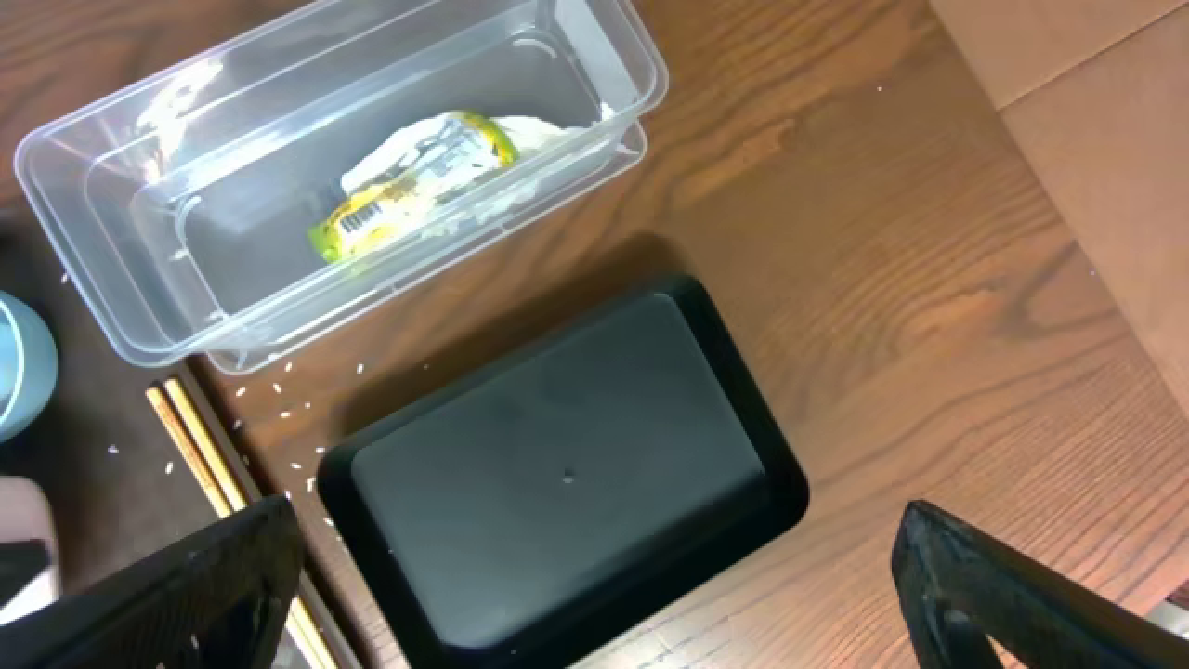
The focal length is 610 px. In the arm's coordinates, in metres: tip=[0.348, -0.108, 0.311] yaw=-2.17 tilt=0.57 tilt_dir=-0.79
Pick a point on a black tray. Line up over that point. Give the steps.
Black tray: at (567, 485)
Going straight down, the gripper lands at: (534, 443)
Error right in the picture ≈ 0.024 m
Error up in the picture ≈ -0.027 m
Picture right, in the arm's axes = (cos(yaw), sin(yaw)) = (cos(-2.17), sin(-2.17)) = (-0.564, -0.826)
Picture up, in the arm's axes = (-sin(yaw), cos(yaw)) = (0.826, -0.564)
Move = error right × picture right + error up × picture up = 0.024 × (-0.564, -0.826) + (-0.027) × (0.826, -0.564) = (-0.036, -0.005) m
Target = tip + move = (0.348, -0.108) + (-0.036, -0.005) = (0.312, -0.113) m
Distance to move = √((-0.036)² + (-0.005)²) = 0.036 m
Lined up already (within 0.02 m)? 0.036 ≥ 0.02, so no
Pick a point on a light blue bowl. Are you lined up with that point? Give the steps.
Light blue bowl: at (30, 337)
Going straight down, the gripper lands at: (534, 443)
Error right in the picture ≈ -0.286 m
Error up in the picture ≈ 0.061 m
Picture right, in the arm's axes = (cos(yaw), sin(yaw)) = (cos(-2.17), sin(-2.17)) = (-0.564, -0.826)
Picture up, in the arm's axes = (-sin(yaw), cos(yaw)) = (0.826, -0.564)
Move = error right × picture right + error up × picture up = -0.286 × (-0.564, -0.826) + 0.061 × (0.826, -0.564) = (0.212, 0.202) m
Target = tip + move = (0.348, -0.108) + (0.212, 0.202) = (0.560, 0.094) m
Distance to move = √(0.212² + 0.202²) = 0.293 m
Lined up (within 0.02 m)? 0.293 ≥ 0.02, so no
